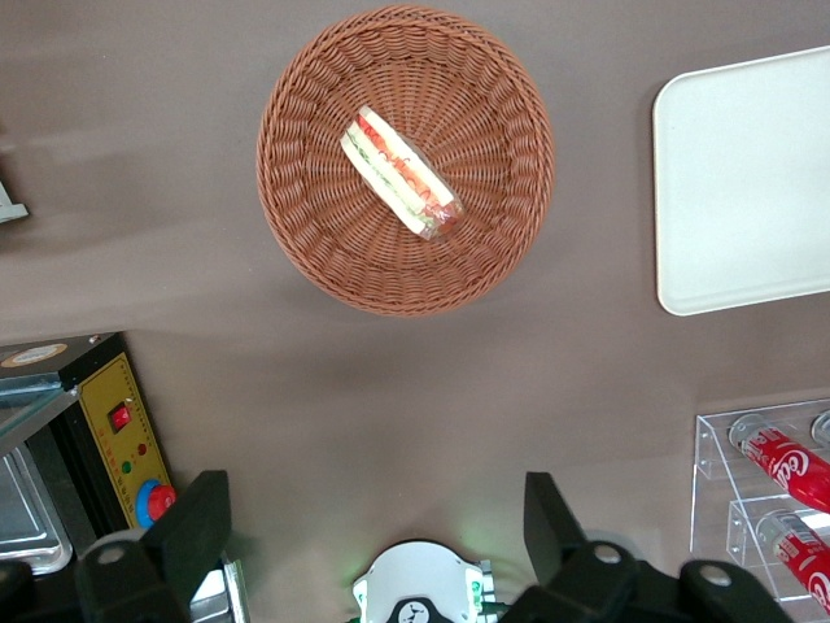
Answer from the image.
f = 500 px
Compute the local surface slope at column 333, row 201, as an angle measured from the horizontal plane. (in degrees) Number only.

2

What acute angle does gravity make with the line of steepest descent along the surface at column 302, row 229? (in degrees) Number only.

31

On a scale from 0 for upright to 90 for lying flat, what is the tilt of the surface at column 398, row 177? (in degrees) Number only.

48

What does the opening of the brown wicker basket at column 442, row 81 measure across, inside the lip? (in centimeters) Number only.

27.3

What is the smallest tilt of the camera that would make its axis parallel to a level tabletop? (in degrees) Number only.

72

